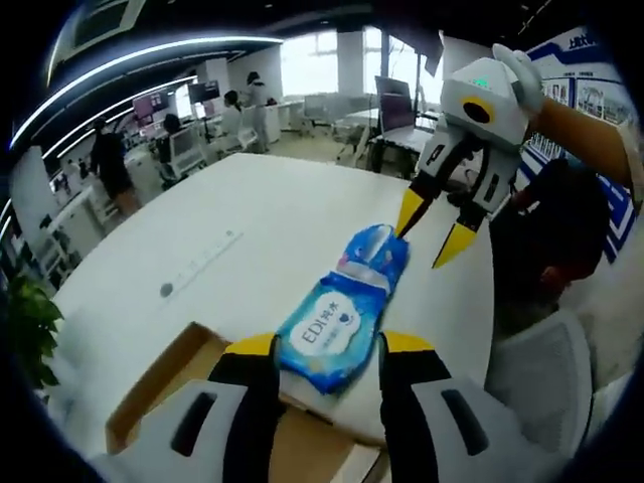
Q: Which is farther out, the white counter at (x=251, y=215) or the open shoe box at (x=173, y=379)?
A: the white counter
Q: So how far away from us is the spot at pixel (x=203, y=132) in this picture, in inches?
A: approx. 111.8 inches
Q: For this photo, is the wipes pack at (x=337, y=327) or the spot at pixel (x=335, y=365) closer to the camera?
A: the spot at pixel (x=335, y=365)
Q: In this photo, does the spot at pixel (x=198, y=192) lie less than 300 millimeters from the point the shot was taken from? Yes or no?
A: no
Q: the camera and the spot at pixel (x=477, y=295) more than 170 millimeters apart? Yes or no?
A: yes
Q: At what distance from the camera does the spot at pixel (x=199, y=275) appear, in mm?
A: approx. 386 millimeters
